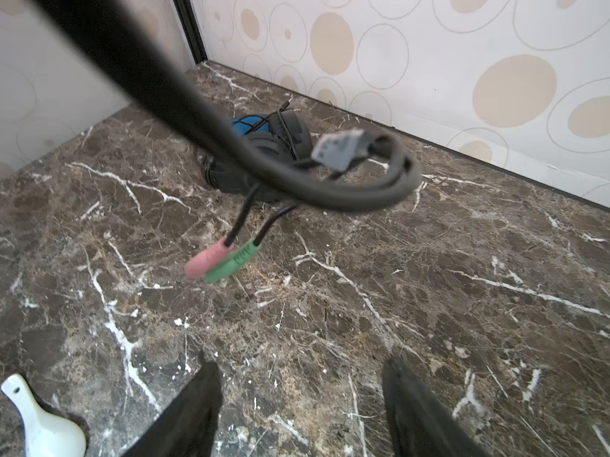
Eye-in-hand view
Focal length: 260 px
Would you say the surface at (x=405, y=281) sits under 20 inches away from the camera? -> Yes.
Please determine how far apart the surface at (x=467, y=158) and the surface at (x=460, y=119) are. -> ~2.7 inches.
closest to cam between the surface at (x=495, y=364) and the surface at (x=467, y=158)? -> The surface at (x=495, y=364).
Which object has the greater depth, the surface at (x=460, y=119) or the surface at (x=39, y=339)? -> The surface at (x=460, y=119).
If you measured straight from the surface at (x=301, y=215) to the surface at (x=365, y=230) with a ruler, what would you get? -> ~4.0 inches.
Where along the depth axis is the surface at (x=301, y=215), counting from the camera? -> ~16.2 inches.
